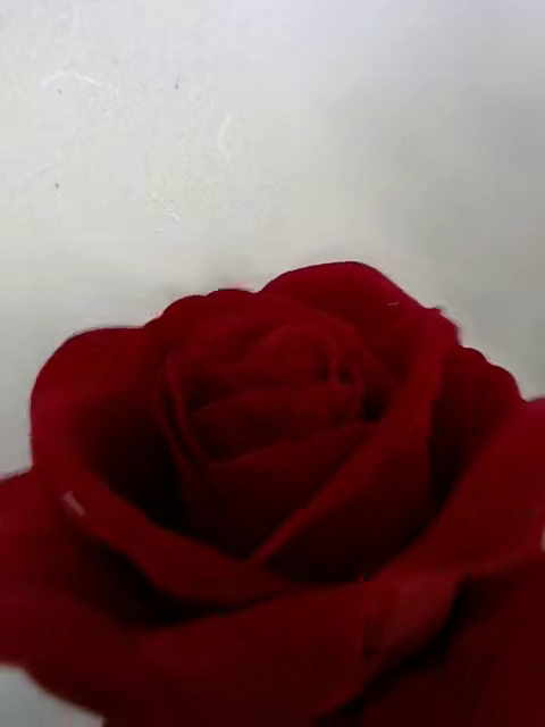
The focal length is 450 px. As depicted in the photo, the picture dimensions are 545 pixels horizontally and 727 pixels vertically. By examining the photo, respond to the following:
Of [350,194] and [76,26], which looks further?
[350,194]

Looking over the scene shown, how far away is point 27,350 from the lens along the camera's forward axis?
8.5 cm

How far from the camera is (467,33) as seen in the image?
0.323 feet

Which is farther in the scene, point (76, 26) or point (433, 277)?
point (433, 277)

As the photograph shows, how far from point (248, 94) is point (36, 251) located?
0.051 meters

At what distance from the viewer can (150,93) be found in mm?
83

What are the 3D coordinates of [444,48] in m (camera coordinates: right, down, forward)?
(0.039, -0.070, 0.098)

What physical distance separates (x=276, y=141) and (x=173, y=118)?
0.82 inches

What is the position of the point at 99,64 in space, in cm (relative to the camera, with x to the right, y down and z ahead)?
(-3.1, -5.4, 8.0)

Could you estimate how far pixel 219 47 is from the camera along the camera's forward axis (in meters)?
0.085

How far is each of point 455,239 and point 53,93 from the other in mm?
90

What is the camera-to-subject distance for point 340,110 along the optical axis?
94 millimetres

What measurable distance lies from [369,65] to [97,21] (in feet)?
0.177

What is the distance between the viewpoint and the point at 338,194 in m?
0.097

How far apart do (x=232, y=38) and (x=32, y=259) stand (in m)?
0.057

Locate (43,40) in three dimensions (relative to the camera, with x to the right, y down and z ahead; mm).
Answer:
(-39, -56, 76)

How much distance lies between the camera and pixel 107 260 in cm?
8.6

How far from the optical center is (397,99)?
0.097m

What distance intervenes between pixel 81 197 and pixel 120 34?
30mm

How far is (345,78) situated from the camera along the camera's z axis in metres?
0.093
